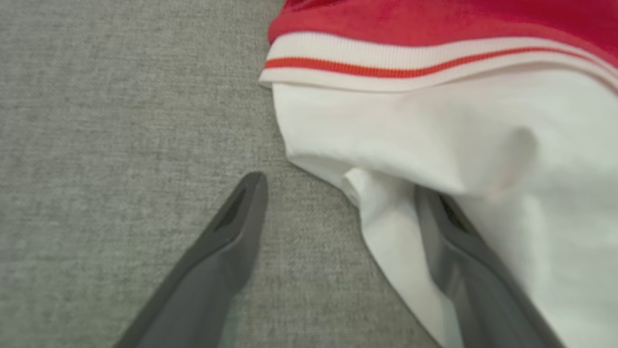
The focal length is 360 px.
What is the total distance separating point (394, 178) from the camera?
0.308 feet

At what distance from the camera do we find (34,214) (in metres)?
0.091

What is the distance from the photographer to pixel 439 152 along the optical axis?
8.6cm

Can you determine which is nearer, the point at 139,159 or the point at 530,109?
the point at 530,109

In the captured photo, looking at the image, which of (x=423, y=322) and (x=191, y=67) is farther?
(x=191, y=67)

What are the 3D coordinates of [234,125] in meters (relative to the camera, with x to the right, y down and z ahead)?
(-0.022, -0.014, 0.106)

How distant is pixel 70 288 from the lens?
8.5 cm

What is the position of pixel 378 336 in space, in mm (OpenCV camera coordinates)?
(16, 38, 84)

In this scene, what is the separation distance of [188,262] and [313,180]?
0.040 m

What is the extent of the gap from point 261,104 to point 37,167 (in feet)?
0.203

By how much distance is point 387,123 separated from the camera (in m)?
0.096

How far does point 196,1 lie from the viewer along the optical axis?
129 millimetres

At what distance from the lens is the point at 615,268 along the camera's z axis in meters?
0.078

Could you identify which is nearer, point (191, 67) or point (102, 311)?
point (102, 311)

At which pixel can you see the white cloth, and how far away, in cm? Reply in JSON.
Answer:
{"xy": [595, 206], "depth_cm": 7.6}

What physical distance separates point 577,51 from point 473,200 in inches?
2.02

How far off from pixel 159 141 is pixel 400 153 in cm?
6.6

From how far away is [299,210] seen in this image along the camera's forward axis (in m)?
0.096
